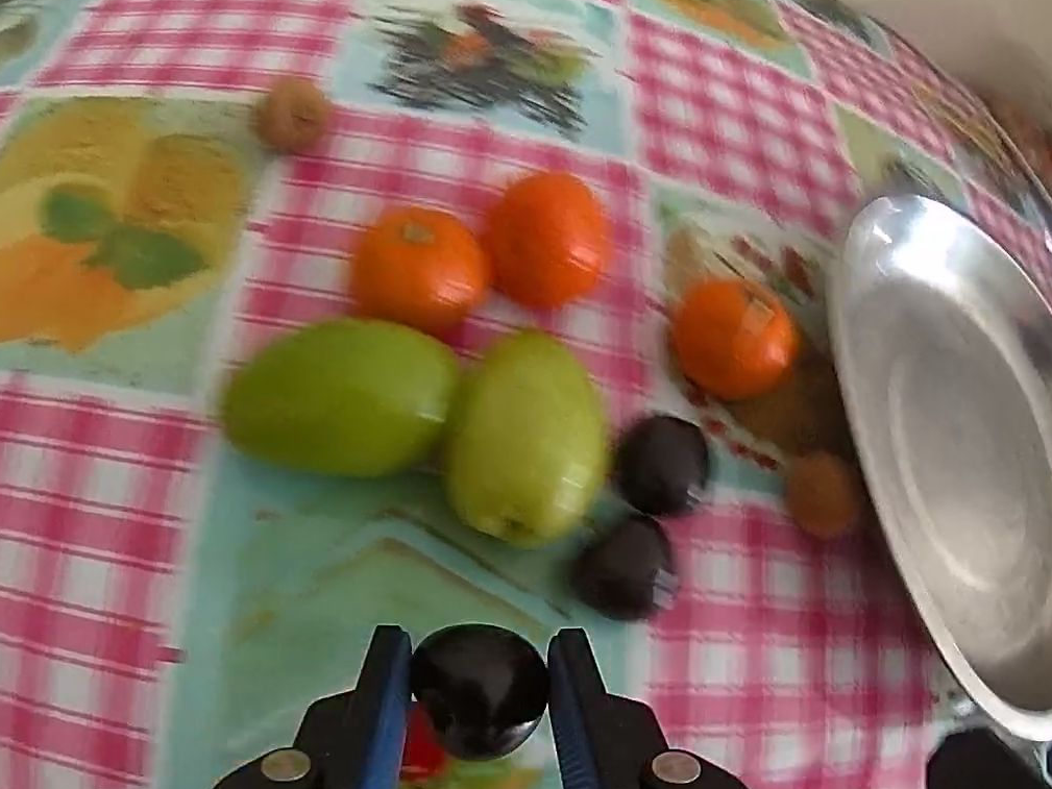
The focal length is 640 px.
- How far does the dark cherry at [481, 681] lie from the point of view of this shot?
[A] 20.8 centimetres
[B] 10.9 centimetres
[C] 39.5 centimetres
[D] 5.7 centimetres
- [B] 10.9 centimetres
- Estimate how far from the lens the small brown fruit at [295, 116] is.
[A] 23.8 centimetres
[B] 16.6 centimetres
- [B] 16.6 centimetres
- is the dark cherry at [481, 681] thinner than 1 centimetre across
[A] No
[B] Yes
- [A] No
